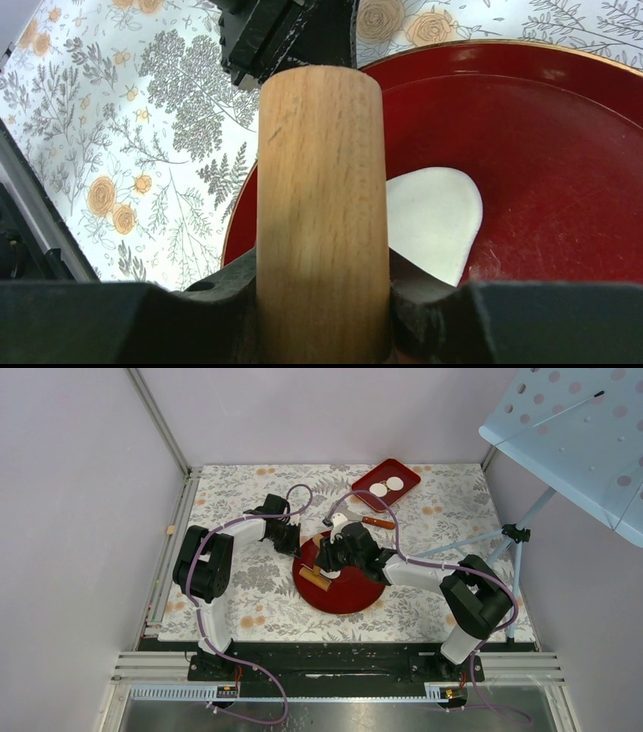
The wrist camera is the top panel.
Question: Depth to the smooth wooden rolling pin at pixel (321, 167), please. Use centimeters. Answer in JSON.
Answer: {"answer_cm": 8.2}

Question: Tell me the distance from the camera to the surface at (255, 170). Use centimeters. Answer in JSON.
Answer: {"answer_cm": 23.1}

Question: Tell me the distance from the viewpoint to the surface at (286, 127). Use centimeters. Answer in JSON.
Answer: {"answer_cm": 8.6}

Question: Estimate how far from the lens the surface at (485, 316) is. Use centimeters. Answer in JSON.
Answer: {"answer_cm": 3.2}

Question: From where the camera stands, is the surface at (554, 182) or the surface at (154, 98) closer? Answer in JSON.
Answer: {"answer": "surface at (554, 182)"}

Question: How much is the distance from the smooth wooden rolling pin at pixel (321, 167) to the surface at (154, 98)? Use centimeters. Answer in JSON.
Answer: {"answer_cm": 29.2}

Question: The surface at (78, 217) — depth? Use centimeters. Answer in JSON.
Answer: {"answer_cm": 33.3}

